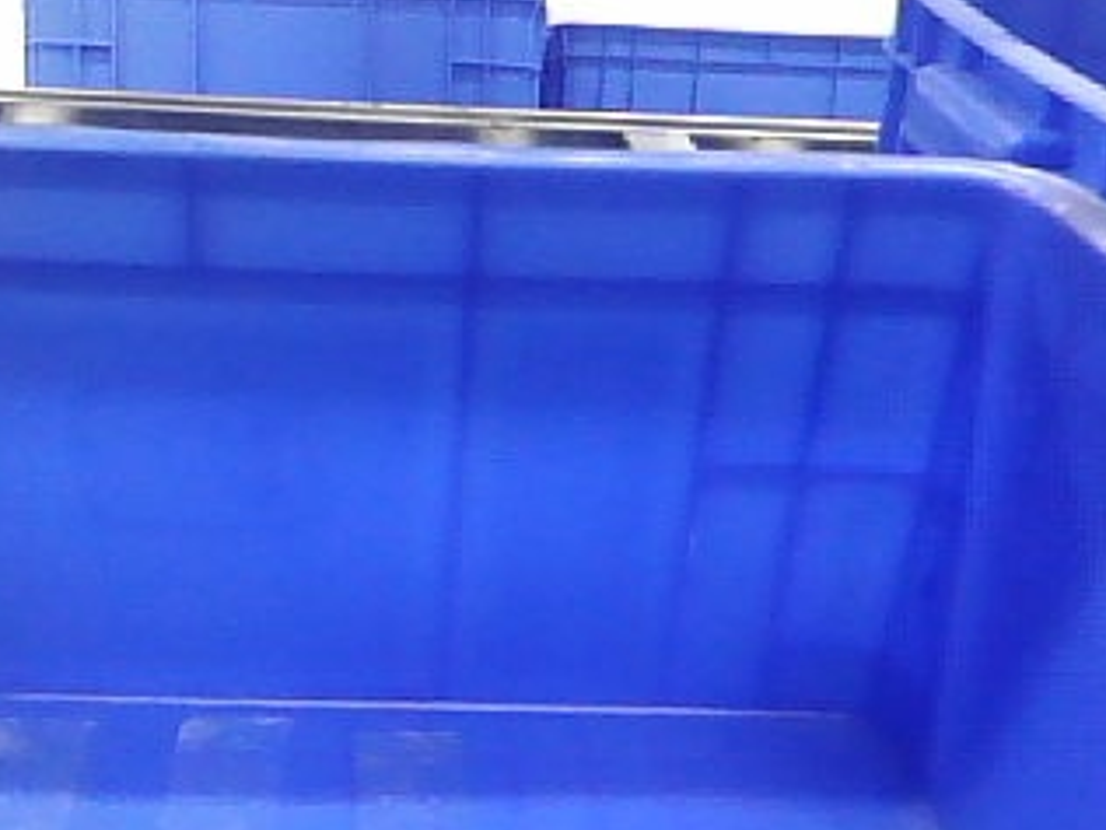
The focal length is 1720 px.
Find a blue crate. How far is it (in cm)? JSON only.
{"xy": [120, 12], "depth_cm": 141.5}
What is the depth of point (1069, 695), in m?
0.386
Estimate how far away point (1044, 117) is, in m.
0.548
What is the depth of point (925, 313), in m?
0.444
